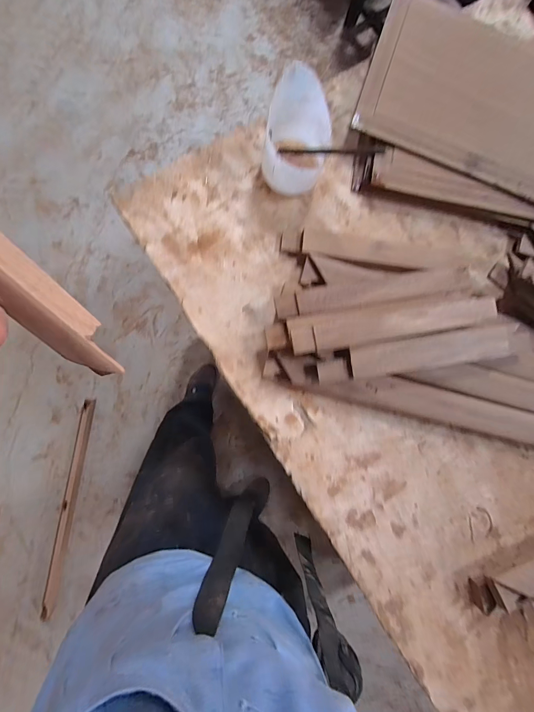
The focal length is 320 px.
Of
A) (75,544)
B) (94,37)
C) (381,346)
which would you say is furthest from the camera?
(94,37)

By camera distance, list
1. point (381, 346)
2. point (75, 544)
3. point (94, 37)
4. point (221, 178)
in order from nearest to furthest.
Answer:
point (381, 346) → point (221, 178) → point (75, 544) → point (94, 37)

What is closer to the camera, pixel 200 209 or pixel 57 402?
pixel 200 209

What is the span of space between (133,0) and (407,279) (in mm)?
1626

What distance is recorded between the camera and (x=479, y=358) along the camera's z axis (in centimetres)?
48.9

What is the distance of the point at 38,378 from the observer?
1.15 meters

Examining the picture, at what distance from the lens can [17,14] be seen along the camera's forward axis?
1198mm

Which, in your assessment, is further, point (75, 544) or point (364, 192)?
point (75, 544)

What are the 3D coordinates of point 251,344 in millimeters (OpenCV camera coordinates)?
(-24, -18, 504)

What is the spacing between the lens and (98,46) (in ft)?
4.01

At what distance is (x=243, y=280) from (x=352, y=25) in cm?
147.9

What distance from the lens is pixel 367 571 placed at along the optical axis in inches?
19.66

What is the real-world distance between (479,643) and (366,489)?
30.2 cm

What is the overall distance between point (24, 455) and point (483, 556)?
133.8 cm

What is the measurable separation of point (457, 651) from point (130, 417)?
106.0 cm

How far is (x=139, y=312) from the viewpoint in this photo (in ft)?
3.94

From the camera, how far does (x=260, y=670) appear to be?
9.80 inches

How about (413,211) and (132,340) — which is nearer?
(413,211)

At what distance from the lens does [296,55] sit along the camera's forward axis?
1.30m

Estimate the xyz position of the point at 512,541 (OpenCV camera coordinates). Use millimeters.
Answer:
(400, 302, 529)

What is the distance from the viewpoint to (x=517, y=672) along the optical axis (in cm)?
51.4

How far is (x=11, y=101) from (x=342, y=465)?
5.480 feet

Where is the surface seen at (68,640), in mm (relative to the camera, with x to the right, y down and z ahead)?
(-238, 342, 390)
